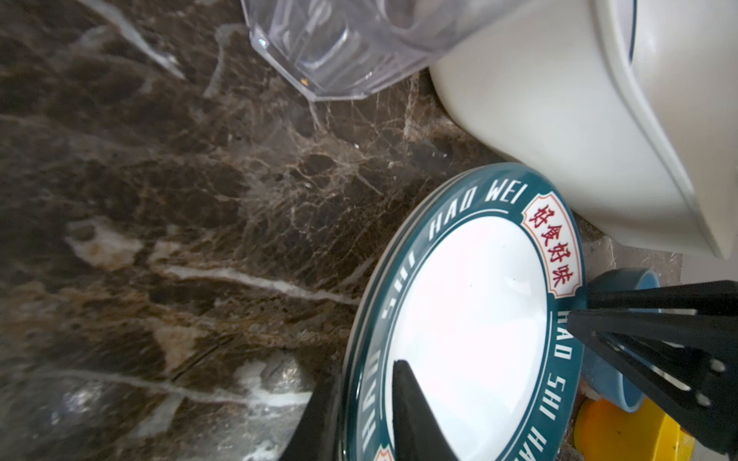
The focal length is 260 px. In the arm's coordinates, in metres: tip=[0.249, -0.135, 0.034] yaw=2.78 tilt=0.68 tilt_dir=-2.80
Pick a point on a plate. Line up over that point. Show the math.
Plate: at (475, 289)
Going straight down, the gripper lands at: (363, 380)
Gap right in the picture ≈ 0.086 m
Gap up in the picture ≈ 0.016 m
Picture right, in the arm's axes = (cos(yaw), sin(yaw)) = (cos(2.78), sin(2.78)) = (-0.935, 0.354)
Picture up, in the arm's axes = (-sin(yaw), cos(yaw)) = (-0.354, -0.935)
Move = gap right * picture right + gap up * picture up = 0.086 * (-0.935, 0.354) + 0.016 * (-0.354, -0.935) = (-0.086, 0.015) m
New position = tip + move = (0.249, -0.135) + (-0.086, 0.015) = (0.163, -0.120) m
Length of the move = sqrt((-0.086)^2 + 0.015^2) = 0.087 m
Lined up before moving (within 0.02 m)? 0.087 >= 0.02, so no
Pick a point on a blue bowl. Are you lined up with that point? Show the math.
Blue bowl: at (611, 385)
Going straight down, the gripper lands at: (363, 380)
Gap right in the picture ≈ 0.226 m
Gap up in the picture ≈ -0.071 m
Picture right, in the arm's axes = (cos(yaw), sin(yaw)) = (cos(2.78), sin(2.78)) = (-0.935, 0.354)
Picture up, in the arm's axes = (-sin(yaw), cos(yaw)) = (-0.354, -0.935)
Move = gap right * picture right + gap up * picture up = 0.226 * (-0.935, 0.354) + (-0.071) * (-0.354, -0.935) = (-0.186, 0.146) m
New position = tip + move = (0.249, -0.135) + (-0.186, 0.146) = (0.063, 0.011) m
Length of the move = sqrt((-0.186)^2 + 0.146^2) = 0.236 m
Lined up (within 0.02 m)? 0.236 >= 0.02, so no
